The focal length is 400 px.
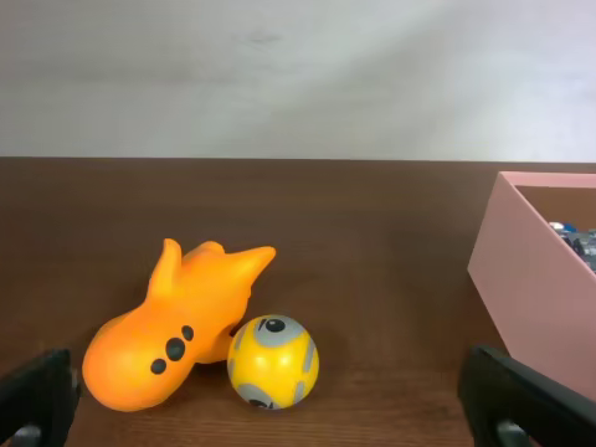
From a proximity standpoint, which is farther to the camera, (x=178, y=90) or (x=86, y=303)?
(x=178, y=90)

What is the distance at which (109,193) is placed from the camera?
1.671ft

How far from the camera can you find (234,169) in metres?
0.583

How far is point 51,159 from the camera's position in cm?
59.9

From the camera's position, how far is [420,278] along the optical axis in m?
0.383

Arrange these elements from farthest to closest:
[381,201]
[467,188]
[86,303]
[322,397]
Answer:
1. [467,188]
2. [381,201]
3. [86,303]
4. [322,397]

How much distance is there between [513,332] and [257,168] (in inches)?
15.40

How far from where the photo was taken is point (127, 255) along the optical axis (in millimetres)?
398

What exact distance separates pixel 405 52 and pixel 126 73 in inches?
15.11

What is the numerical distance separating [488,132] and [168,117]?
1.542 feet

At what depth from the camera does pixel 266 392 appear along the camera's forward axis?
236 millimetres

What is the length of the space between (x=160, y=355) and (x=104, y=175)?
1.323 feet

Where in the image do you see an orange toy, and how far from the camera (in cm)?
(171, 335), 24.5 cm

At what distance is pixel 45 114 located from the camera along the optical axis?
577mm

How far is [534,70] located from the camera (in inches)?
22.04

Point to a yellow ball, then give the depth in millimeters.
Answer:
[271, 360], 234 millimeters

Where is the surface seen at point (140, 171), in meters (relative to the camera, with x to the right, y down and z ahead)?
(-0.227, -0.074, 0.568)

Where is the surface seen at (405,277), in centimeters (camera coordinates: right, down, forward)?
(10.0, 5.1, 38.4)

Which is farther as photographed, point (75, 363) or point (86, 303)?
point (86, 303)
